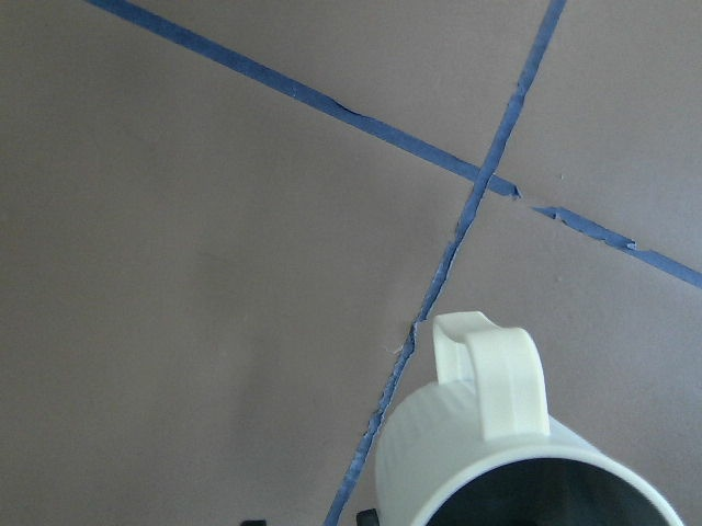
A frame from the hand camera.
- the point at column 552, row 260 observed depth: 35 centimeters
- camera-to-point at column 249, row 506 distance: 34 centimeters
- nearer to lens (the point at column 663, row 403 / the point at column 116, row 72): The point at column 116, row 72
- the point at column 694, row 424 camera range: 39 centimeters
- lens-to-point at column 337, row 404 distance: 34 centimeters
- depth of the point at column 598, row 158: 35 centimeters
